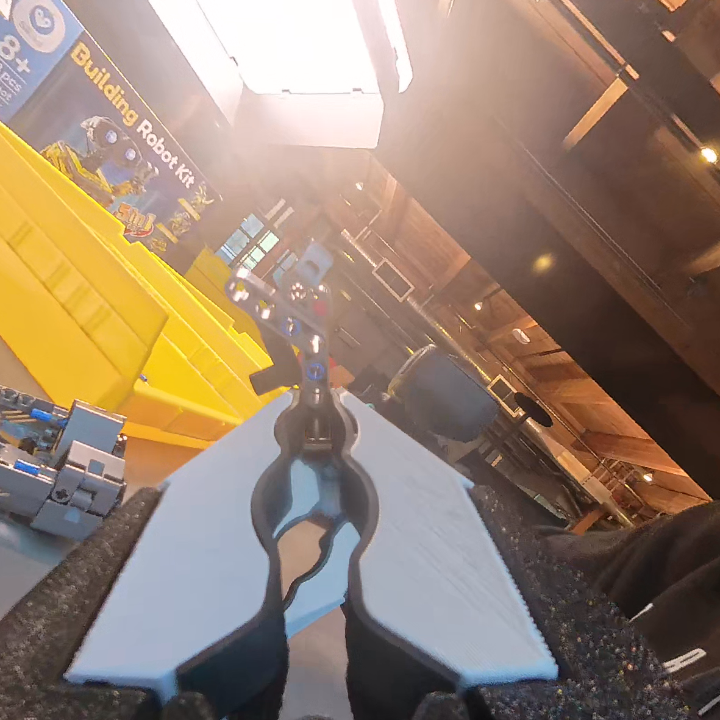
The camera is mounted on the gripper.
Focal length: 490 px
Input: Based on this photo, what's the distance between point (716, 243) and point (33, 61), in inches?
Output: Straight line: 162.4 in.
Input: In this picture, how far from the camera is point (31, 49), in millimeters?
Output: Somewhere near 528 mm.
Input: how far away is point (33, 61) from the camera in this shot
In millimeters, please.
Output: Looks like 533 mm.
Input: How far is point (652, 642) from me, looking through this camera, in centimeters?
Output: Its depth is about 31.1 cm.
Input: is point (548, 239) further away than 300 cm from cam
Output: yep
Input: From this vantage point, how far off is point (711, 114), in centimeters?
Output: Roughly 280.7 cm from the viewpoint.
